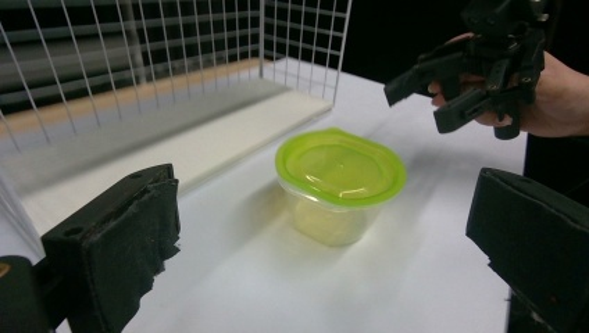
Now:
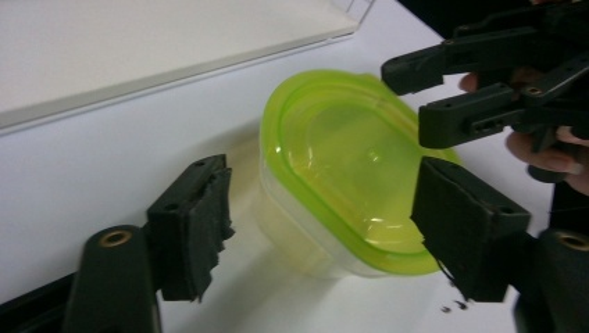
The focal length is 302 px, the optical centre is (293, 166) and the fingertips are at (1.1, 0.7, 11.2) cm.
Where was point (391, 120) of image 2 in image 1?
[348, 143]
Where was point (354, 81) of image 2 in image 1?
[323, 132]
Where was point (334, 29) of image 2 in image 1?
[317, 110]
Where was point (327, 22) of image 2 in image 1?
[311, 108]
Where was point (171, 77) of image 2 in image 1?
[223, 165]
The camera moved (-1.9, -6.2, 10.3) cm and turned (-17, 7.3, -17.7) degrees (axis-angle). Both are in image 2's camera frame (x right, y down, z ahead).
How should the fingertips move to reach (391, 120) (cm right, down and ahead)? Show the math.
Same point in image 1: (348, 143)
Lens distortion: small
With the camera's turn undone = (348, 143) rotated by (17, -7.3, 17.7) degrees = (330, 64)
Parallax in x = 330 − 391 = -61 px
Pixels from centre = 330 − 293 = 37 px
Depth = (focal length × move right − pixels from centre × move ahead) / parallax = (302 × (-1.9) − 37 × 10.3) / (-61) = (-573.8 − 381.1) / (-61) = -954.9 / (-61) = 15.7 cm
Right of the camera = (x − centre x) × depth / focal length = (391 − 293) × 15.7 / 302 = 5.1 cm
Down from the camera = (y − centre y) × depth / focal length = (120 − 166) × 15.7 / 302 = -2.4 cm
From the fingertips = (right, down, depth) − fingertips = (5.1, -2.4, 15.7) − (1.1, 0.7, 11.2) = (4.0, -3.1, 4.5) cm
Between the fingers? no
